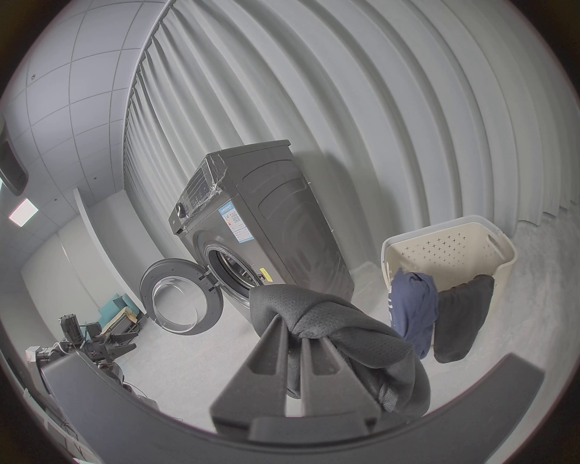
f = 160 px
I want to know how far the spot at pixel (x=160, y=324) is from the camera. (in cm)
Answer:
62.0 cm
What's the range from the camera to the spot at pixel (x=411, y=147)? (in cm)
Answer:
53.3 cm
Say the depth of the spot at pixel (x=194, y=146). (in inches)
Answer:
40.3 in
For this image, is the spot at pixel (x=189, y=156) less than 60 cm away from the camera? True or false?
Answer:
false
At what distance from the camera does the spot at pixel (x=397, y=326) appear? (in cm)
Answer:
30.4 cm
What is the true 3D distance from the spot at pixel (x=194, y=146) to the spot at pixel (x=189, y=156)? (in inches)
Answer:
4.0 in
